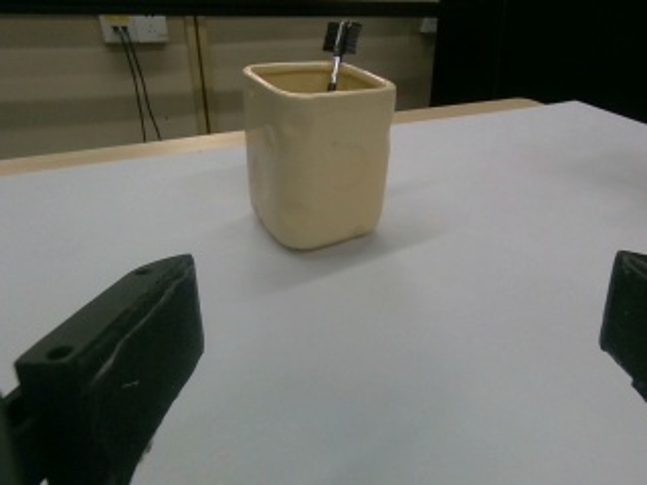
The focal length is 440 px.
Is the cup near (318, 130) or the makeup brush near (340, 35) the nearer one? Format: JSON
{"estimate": "cup"}
